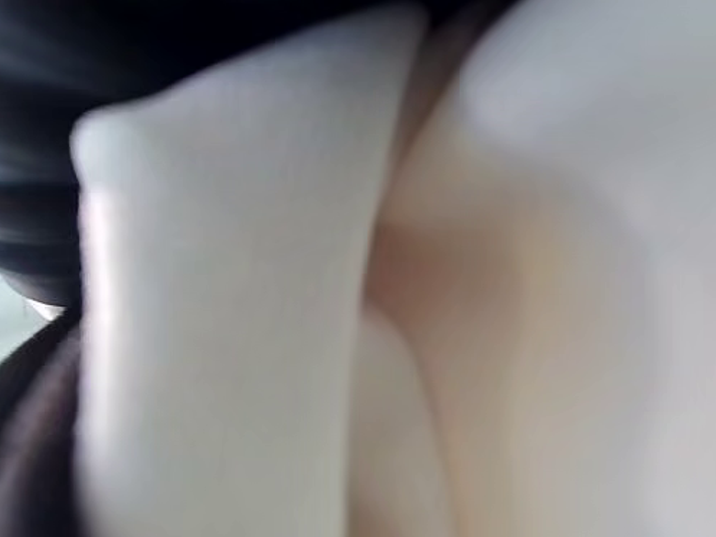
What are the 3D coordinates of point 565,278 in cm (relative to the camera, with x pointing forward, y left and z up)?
(7.7, -3.7, -0.2)

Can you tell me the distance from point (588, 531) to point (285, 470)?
60 mm

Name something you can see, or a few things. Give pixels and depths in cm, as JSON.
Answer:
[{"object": "white cloth", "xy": [555, 308], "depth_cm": 7.9}]

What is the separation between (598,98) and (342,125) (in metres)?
0.036

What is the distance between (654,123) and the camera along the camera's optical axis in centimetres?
6.1

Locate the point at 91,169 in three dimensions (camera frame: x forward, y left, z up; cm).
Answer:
(6.7, 4.1, 1.5)

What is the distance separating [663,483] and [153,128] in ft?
0.335

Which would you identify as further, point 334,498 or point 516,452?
point 516,452

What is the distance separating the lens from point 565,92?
0.204ft

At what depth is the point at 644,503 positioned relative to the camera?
7.4cm

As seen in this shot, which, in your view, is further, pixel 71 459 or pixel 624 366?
pixel 624 366

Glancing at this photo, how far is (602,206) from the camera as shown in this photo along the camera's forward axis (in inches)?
2.68

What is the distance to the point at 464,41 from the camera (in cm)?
6.4

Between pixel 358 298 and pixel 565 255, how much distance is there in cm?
3.8

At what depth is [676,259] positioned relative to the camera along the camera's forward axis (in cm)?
6.7

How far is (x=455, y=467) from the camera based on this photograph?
8.1cm

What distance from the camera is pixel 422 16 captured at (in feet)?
0.205
